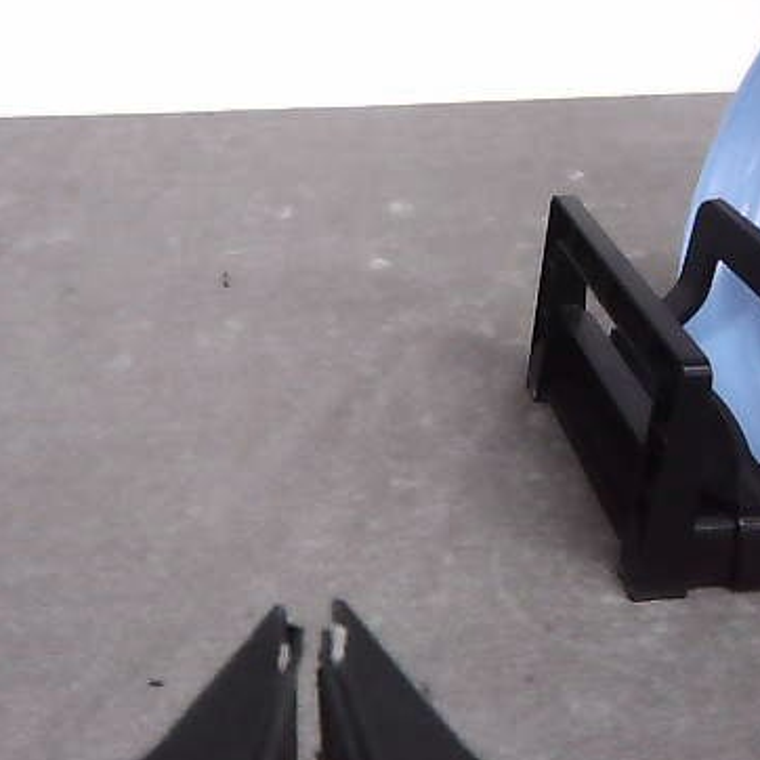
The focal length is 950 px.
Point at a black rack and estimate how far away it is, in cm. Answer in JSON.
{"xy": [704, 515], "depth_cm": 27.9}
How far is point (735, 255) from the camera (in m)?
0.315
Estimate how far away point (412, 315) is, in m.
0.429
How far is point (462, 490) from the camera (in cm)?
32.4
